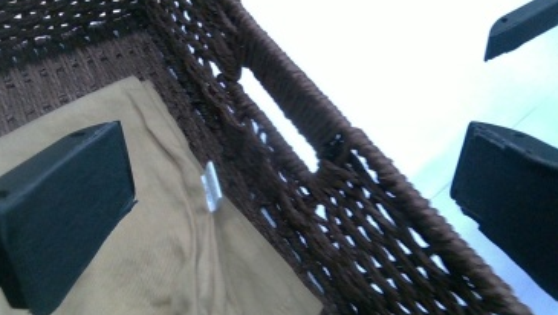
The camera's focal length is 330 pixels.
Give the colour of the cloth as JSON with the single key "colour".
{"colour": "tan"}
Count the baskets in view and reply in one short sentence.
There is one basket in view.
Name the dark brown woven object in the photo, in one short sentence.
It is a woven basket.
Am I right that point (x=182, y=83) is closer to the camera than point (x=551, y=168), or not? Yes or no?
no
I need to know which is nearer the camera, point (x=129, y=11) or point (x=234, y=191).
point (x=234, y=191)
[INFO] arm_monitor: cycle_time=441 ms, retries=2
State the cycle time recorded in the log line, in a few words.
441 ms
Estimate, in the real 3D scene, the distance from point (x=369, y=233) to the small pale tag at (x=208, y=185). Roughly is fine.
97 mm
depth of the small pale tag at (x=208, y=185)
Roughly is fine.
201 mm
